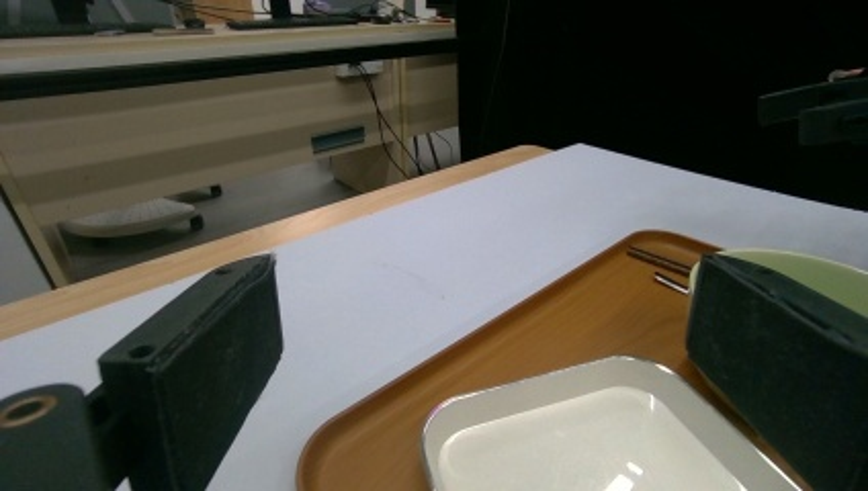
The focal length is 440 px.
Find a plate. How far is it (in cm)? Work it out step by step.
Position in the image: (604, 424)
Edge pixels: (426, 423), (727, 423)
Size in the image = 727 - 426 = 301 px
True size ≈ 16.1 cm
Distance from the camera = focal length × true size / size in the image = 440 × 16.1 / 301 = 23.5 cm
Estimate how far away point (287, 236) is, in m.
0.473
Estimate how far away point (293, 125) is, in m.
1.421
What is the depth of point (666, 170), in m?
0.594
